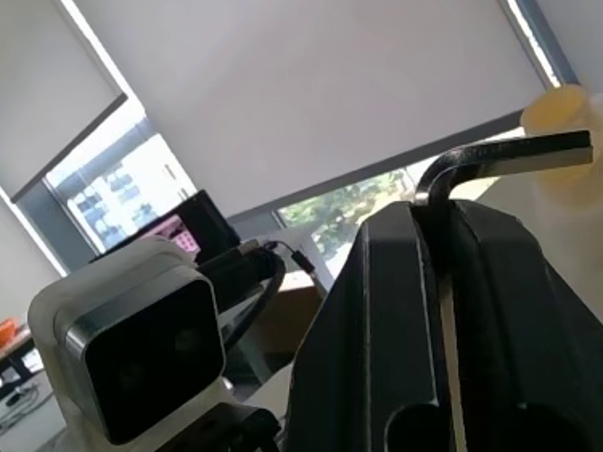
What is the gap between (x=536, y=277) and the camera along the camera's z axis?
0.07m

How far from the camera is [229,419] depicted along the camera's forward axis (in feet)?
0.66

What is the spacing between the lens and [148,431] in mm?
195

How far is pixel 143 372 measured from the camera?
18.3 cm

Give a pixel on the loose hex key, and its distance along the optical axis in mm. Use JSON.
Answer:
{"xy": [510, 156], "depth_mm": 95}

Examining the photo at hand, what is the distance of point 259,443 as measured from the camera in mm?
193

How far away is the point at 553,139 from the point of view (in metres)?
0.10

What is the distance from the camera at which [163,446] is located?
0.650 feet

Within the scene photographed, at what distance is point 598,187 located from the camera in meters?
0.51
